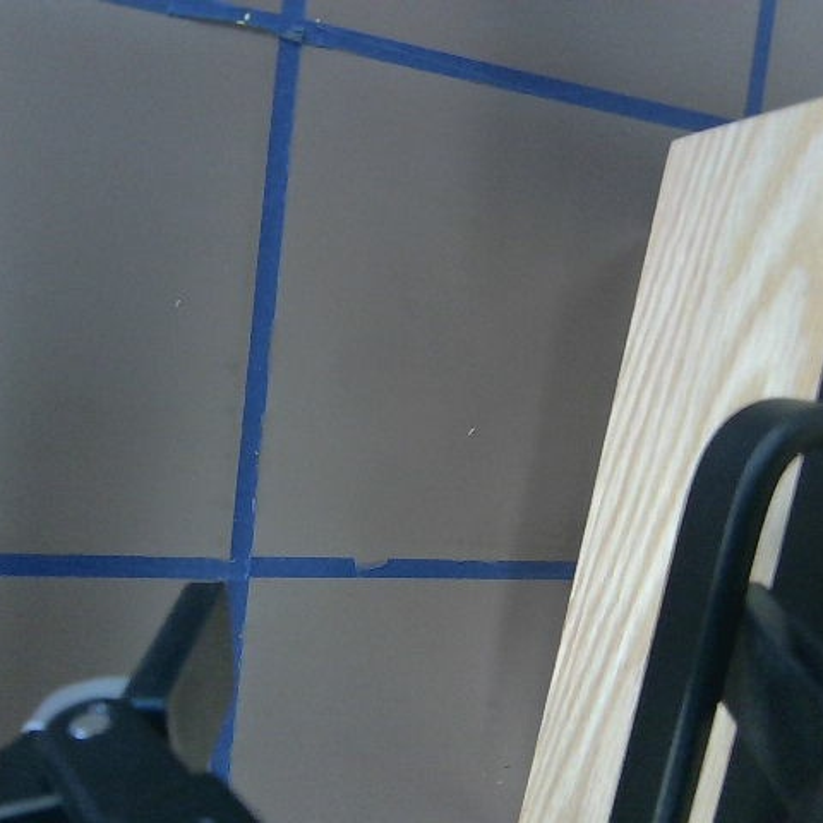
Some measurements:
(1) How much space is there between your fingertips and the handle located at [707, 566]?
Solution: It's 47 millimetres.
